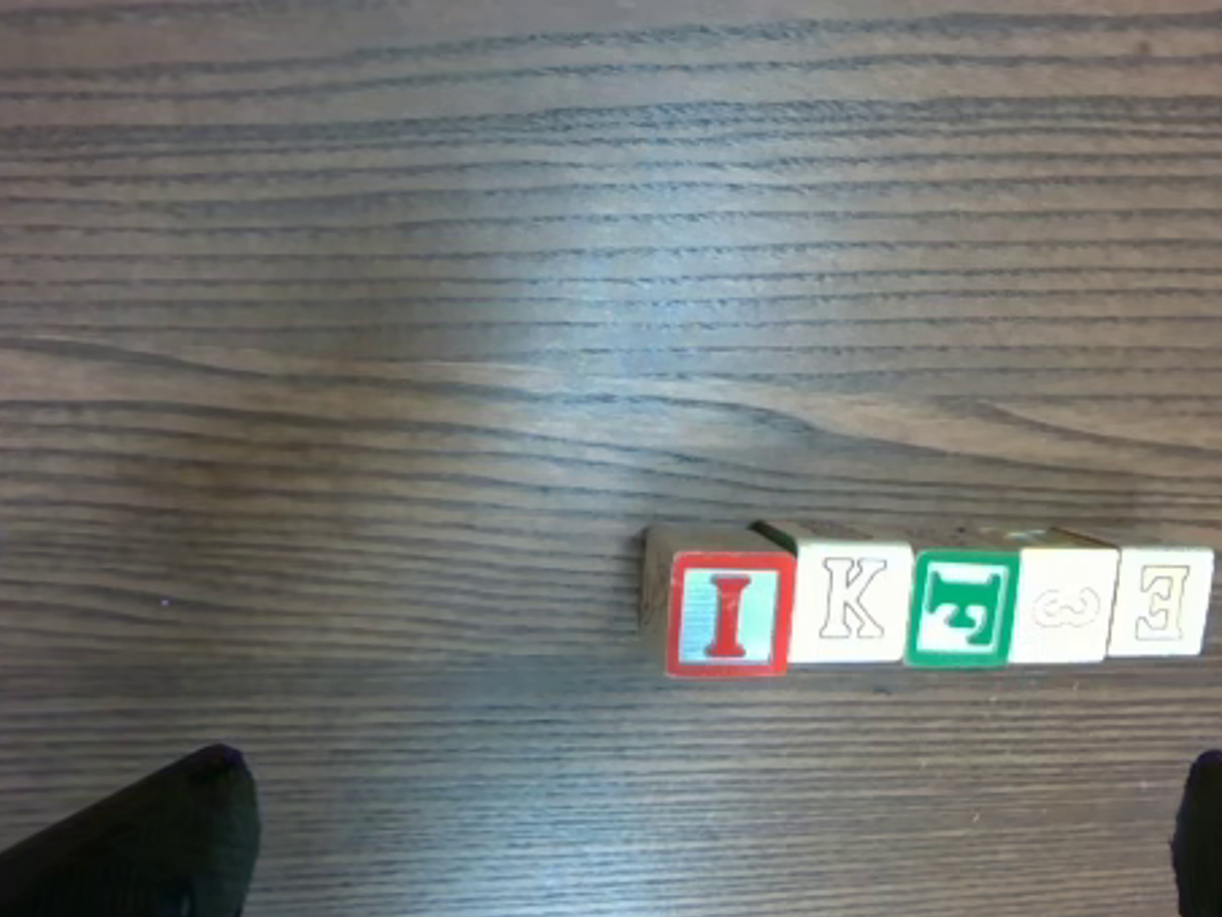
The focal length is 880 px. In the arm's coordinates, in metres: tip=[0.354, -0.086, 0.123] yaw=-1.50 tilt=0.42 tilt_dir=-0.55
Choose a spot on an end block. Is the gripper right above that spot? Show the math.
End block: pixel (1163, 596)
Where the gripper would land: (566, 561)
Gap right in the image ≈ 0.155 m
Gap up in the image ≈ -0.009 m
Image right, in the arm's axes = (cos(yaw), sin(yaw)) = (cos(-1.50), sin(-1.50)) = (0.071, -0.997)
Image up, in the arm's axes = (-sin(yaw), cos(yaw)) = (0.997, 0.071)
Move = gap right · image right + gap up · image up = 0.155 · (0.071, -0.997) + (-0.009) · (0.997, 0.071) = (0.002, -0.155) m
New position = tip + move = (0.354, -0.086) + (0.002, -0.155) = (0.356, -0.241) m
Distance to move = √(0.002² + (-0.155)²) = 0.155 m
Lined up (within 0.02 m)? 0.155 ≥ 0.02, so no
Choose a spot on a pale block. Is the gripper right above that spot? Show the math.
Pale block: pixel (855, 607)
Where the gripper would land: (566, 561)
Gap right in the image ≈ 0.066 m
Gap up in the image ≈ -0.008 m
Image right, in the arm's axes = (cos(yaw), sin(yaw)) = (cos(-1.50), sin(-1.50)) = (0.071, -0.997)
Image up, in the arm's axes = (-sin(yaw), cos(yaw)) = (0.997, 0.071)
Move = gap right · image right + gap up · image up = 0.066 · (0.071, -0.997) + (-0.008) · (0.997, 0.071) = (-0.003, -0.066) m
New position = tip + move = (0.354, -0.086) + (-0.003, -0.066) = (0.351, -0.152) m
Distance to move = √((-0.003)² + (-0.066)²) = 0.066 m
Lined up (within 0.02 m)? 0.066 ≥ 0.02, so no
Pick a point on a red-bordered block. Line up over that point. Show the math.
Red-bordered block: pixel (734, 609)
Where the gripper would land: (566, 561)
Gap right in the image ≈ 0.035 m
Gap up in the image ≈ -0.006 m
Image right, in the arm's axes = (cos(yaw), sin(yaw)) = (cos(-1.50), sin(-1.50)) = (0.071, -0.997)
Image up, in the arm's axes = (-sin(yaw), cos(yaw)) = (0.997, 0.071)
Move = gap right · image right + gap up · image up = 0.035 · (0.071, -0.997) + (-0.006) · (0.997, 0.071) = (-0.003, -0.035) m
New position = tip + move = (0.354, -0.086) + (-0.003, -0.035) = (0.351, -0.121) m
Distance to move = √((-0.003)² + (-0.035)²) = 0.035 m
Lined up before moving (within 0.02 m)? 0.035 ≥ 0.02, so no
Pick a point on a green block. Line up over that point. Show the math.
Green block: pixel (963, 607)
Where the gripper would land: (566, 561)
Gap right in the image ≈ 0.095 m
Gap up in the image ≈ -0.009 m
Image right, in the arm's axes = (cos(yaw), sin(yaw)) = (cos(-1.50), sin(-1.50)) = (0.071, -0.997)
Image up, in the arm's axes = (-sin(yaw), cos(yaw)) = (0.997, 0.071)
Move = gap right · image right + gap up · image up = 0.095 · (0.071, -0.997) + (-0.009) · (0.997, 0.071) = (-0.002, -0.095) m
New position = tip + move = (0.354, -0.086) + (-0.002, -0.095) = (0.352, -0.181) m
Distance to move = √((-0.002)² + (-0.095)²) = 0.095 m
Lined up before moving (within 0.02 m)? 0.095 ≥ 0.02, so no
